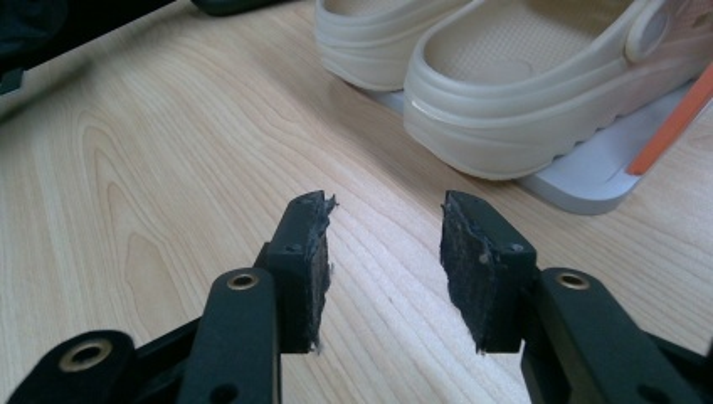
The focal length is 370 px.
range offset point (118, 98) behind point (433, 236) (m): 0.141
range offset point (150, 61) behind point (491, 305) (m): 0.289
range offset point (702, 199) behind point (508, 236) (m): 0.101
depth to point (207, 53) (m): 0.353
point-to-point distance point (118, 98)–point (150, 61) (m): 0.057
